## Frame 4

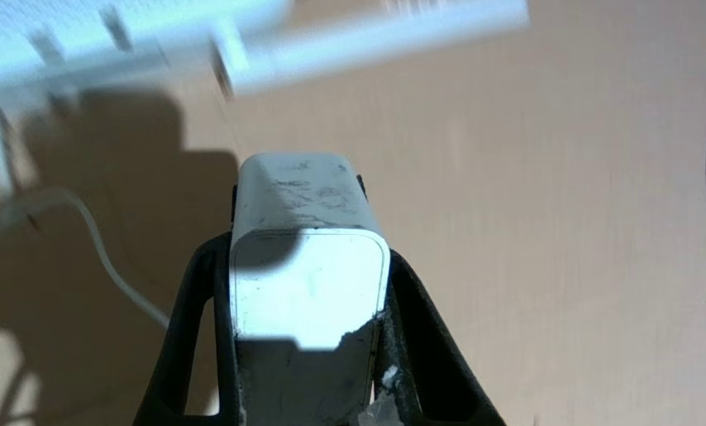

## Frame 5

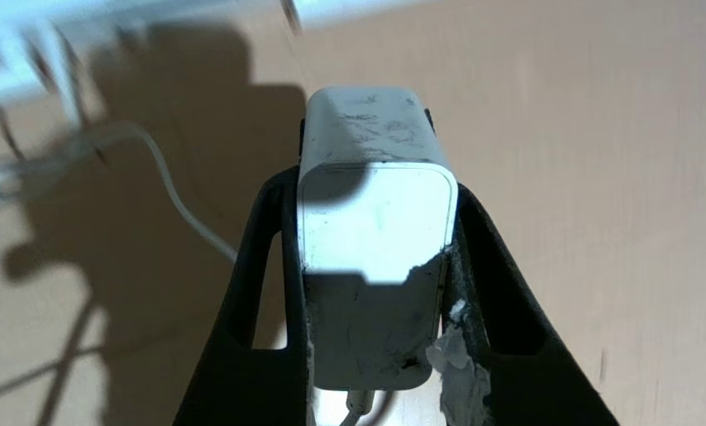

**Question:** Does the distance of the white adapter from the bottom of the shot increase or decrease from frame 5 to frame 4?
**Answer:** decrease

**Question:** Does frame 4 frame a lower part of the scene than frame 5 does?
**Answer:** no

